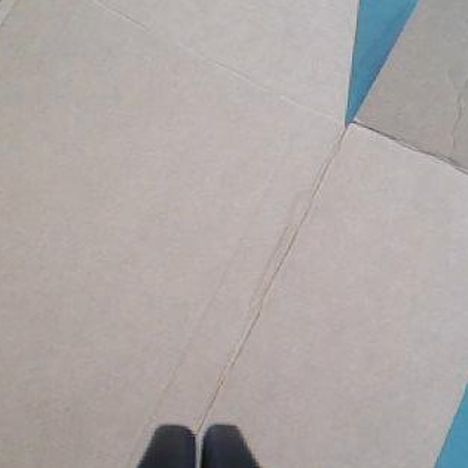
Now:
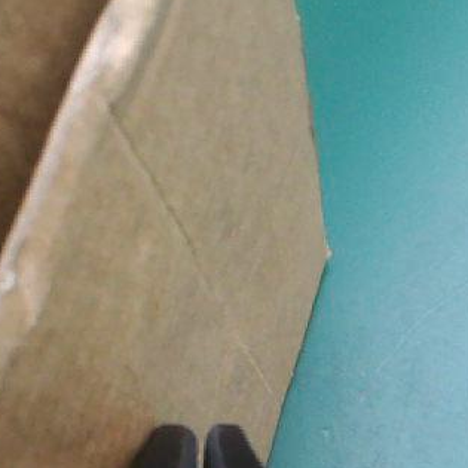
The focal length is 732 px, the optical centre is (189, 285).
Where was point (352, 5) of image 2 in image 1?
out of view
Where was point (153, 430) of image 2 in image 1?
moved
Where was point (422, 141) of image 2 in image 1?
out of view
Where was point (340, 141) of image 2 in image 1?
out of view
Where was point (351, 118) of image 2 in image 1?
out of view
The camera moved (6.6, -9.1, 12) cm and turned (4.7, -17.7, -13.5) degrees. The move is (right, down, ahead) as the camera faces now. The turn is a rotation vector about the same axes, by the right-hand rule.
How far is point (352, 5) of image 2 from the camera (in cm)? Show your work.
In image 1: out of view, so can't triangulate
Estimated depth ≈ 29.7 cm
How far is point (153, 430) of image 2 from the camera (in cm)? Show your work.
In image 1: it moved, so can't triangulate
Estimated depth ≈ 12.1 cm
